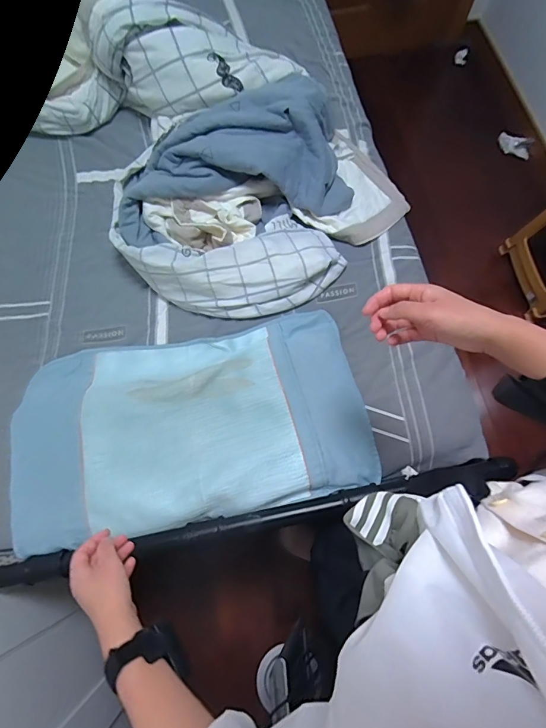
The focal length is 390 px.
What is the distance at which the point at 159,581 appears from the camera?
1.375 meters

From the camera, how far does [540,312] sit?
5.088 feet

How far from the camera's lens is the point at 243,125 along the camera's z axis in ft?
3.028

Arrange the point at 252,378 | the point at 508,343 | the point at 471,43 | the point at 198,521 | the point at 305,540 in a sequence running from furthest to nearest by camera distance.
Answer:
the point at 471,43 > the point at 305,540 > the point at 252,378 > the point at 198,521 > the point at 508,343

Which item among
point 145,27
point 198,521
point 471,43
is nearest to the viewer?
point 198,521

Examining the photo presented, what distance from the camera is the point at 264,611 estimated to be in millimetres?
1396

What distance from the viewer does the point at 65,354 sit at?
91.0 cm

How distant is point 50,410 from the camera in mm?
856

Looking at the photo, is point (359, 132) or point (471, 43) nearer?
point (359, 132)

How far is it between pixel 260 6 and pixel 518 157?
137.3 centimetres

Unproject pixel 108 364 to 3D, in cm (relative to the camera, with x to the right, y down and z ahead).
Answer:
(-37.8, 0.2, 90.3)

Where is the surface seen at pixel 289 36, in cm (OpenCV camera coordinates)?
(5.1, -102.6, 123.4)

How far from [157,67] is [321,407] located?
35.59 inches

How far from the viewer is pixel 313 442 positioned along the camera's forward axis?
2.488 ft

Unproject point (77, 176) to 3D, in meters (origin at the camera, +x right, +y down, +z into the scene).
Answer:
(-0.548, -0.525, 1.104)

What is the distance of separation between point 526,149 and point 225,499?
2.087 metres

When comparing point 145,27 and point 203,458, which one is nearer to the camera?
point 203,458

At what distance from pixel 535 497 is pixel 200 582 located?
4.411ft

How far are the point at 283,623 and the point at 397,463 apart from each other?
924mm

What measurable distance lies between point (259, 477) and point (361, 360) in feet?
1.161

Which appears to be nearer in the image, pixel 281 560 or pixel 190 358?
pixel 190 358

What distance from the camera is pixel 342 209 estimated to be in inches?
40.35

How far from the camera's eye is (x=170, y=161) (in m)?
0.926
